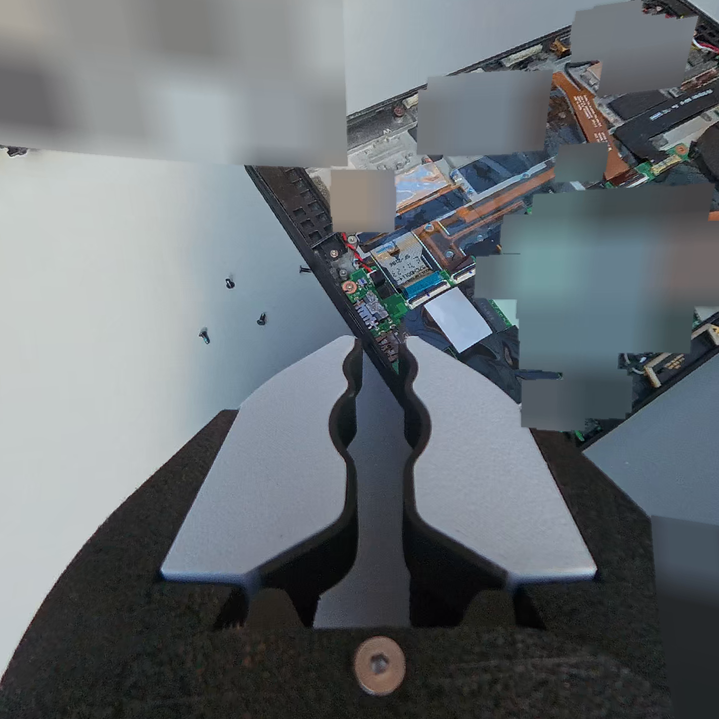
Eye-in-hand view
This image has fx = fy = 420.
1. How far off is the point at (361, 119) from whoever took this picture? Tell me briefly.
The distance between the lens and the point at (361, 119) is 9.7in.
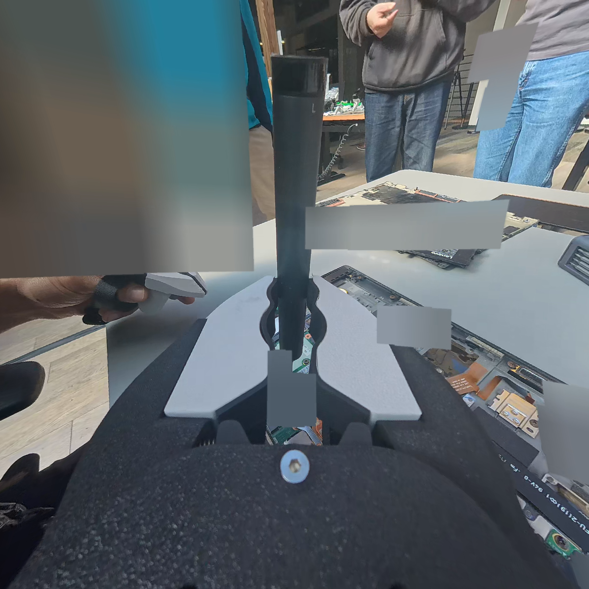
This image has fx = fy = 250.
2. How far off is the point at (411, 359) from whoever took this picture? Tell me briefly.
The distance between the lens and the point at (411, 359) is 3.1in.
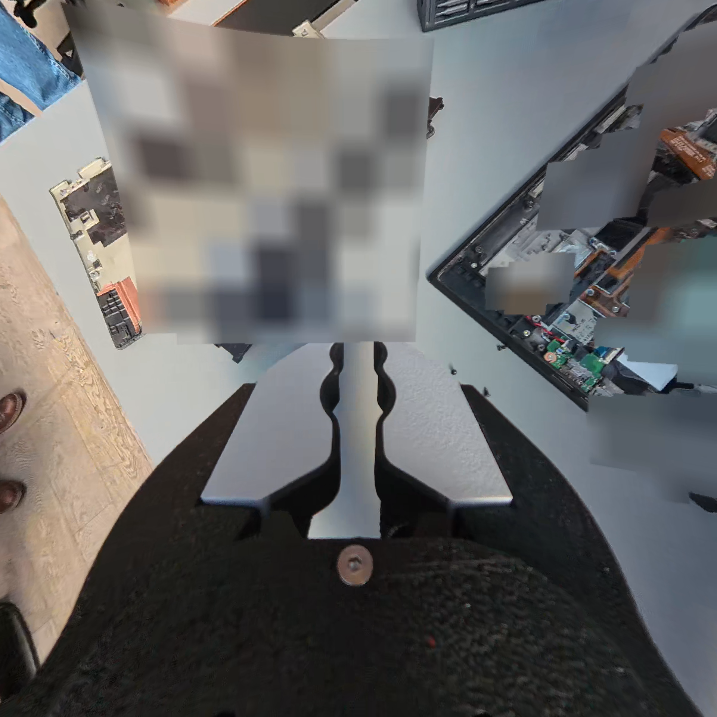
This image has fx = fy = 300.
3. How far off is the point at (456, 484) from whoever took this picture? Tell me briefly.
The distance between the lens and the point at (456, 484) is 2.6in.
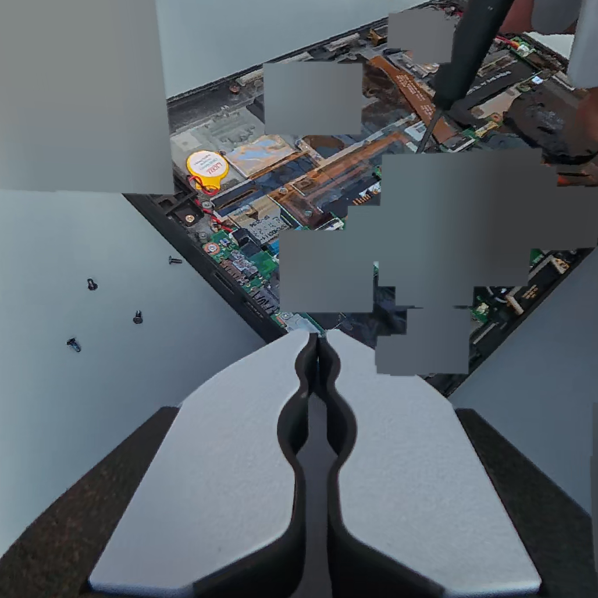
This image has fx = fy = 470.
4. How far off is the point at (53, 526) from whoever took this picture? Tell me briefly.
The distance between the lens and the point at (53, 526) is 2.7in.
